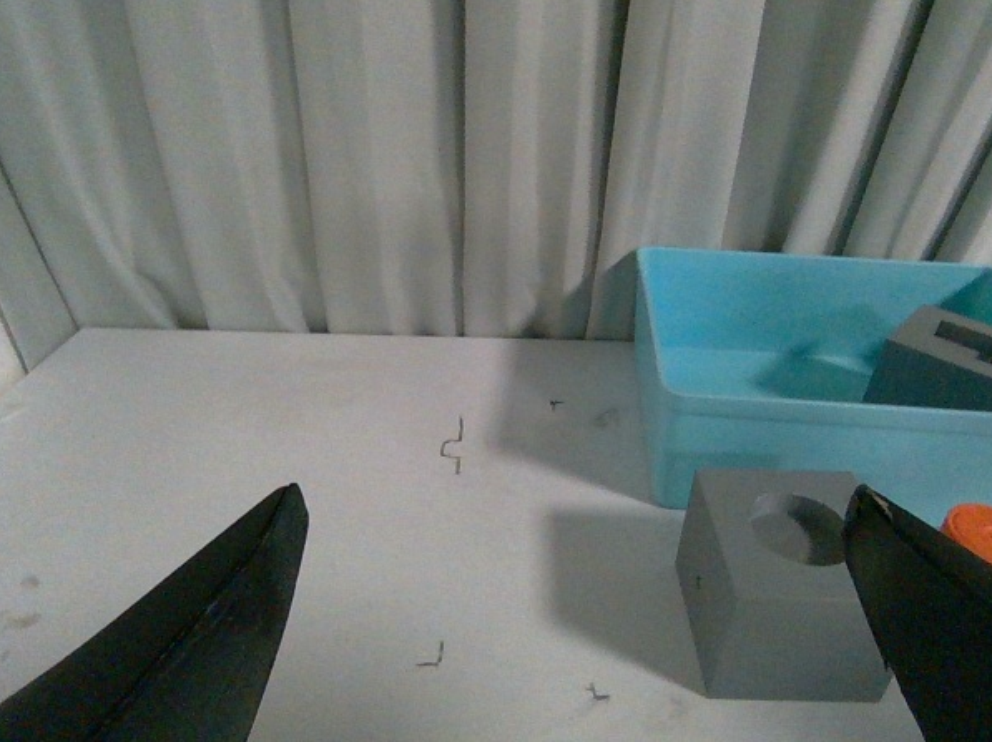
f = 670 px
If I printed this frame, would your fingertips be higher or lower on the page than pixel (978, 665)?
higher

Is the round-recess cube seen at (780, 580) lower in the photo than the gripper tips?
yes

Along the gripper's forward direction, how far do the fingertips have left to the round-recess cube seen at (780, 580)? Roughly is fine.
14 cm

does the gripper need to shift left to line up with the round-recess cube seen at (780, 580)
no

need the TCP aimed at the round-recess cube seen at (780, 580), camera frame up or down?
down

